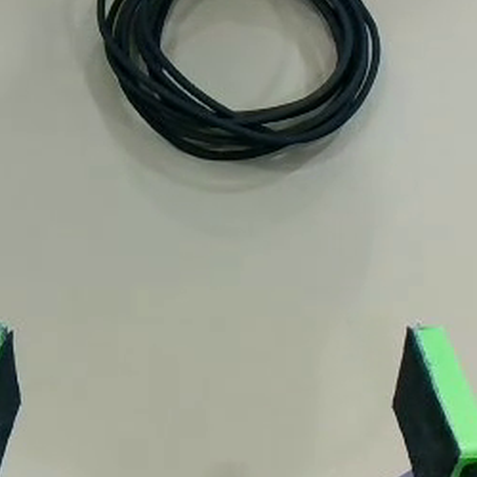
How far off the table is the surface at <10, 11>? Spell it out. Zero centimetres
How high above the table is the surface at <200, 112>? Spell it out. Two centimetres
